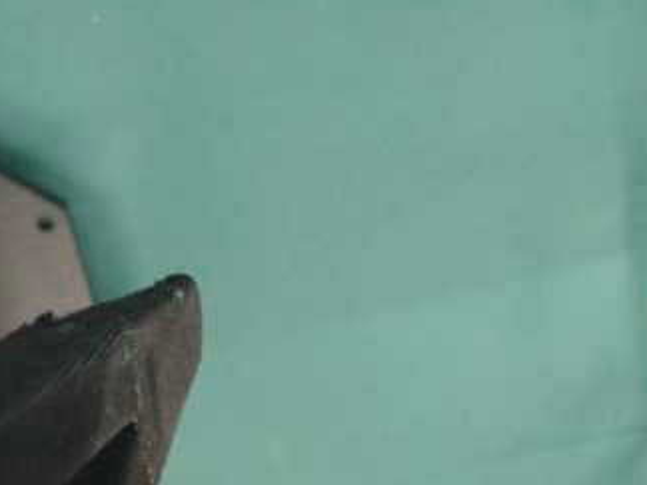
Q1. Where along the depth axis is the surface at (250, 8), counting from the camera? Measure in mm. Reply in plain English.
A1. The z-distance from the camera to the surface at (250, 8) is 400 millimeters.

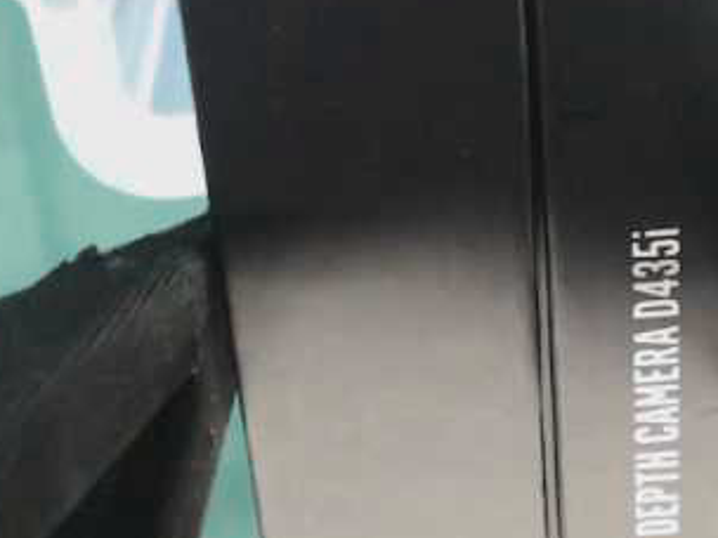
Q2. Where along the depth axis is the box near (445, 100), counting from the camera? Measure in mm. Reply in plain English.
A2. The z-distance from the camera to the box near (445, 100) is 146 millimeters.

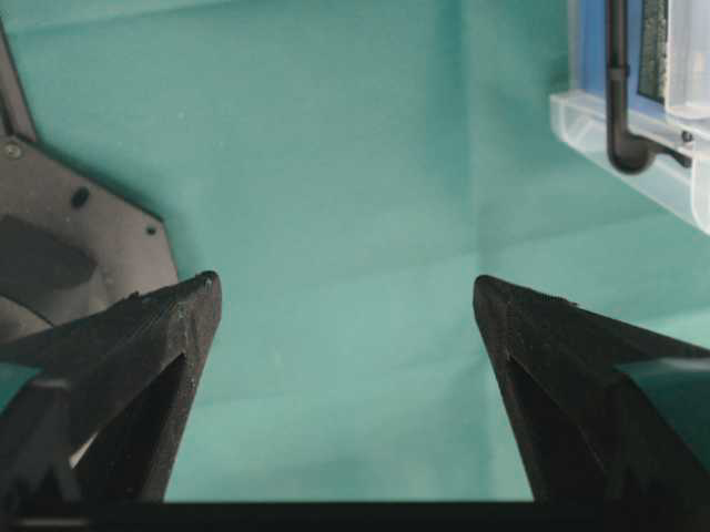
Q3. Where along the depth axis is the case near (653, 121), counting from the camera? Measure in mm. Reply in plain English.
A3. The z-distance from the camera to the case near (653, 121) is 314 millimeters.

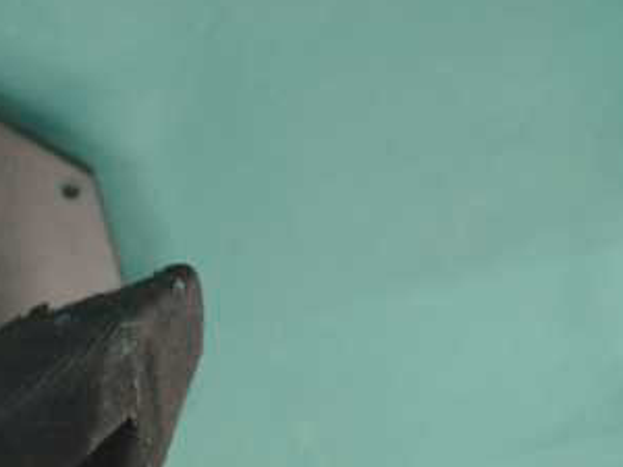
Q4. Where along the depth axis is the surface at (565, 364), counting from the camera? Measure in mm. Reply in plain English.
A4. The z-distance from the camera to the surface at (565, 364) is 450 millimeters.

